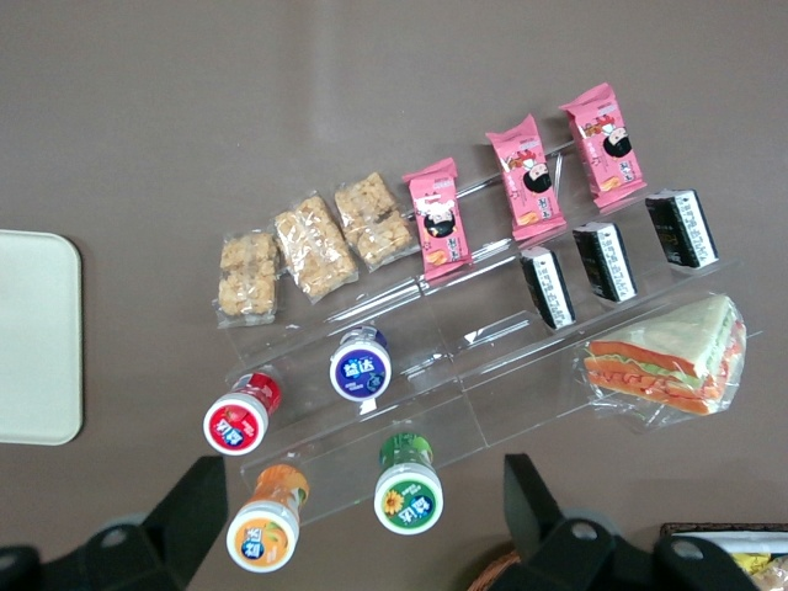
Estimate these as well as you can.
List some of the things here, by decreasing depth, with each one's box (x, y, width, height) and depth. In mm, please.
- clear plastic display rack: [228, 144, 508, 381], 602 mm
- white plastic tray: [0, 230, 82, 216], 590 mm
- wrapped oat snack: [214, 230, 64, 98], 543 mm
- wrapped oat snack: [275, 193, 83, 110], 539 mm
- wrapped oat snack: [335, 172, 84, 100], 533 mm
- pink snack package: [403, 158, 69, 123], 517 mm
- pink snack package: [486, 115, 79, 125], 512 mm
- pink snack package: [560, 82, 86, 126], 504 mm
- orange labeled bottle: [227, 464, 82, 109], 377 mm
- wrapped sandwich: [584, 296, 162, 119], 350 mm

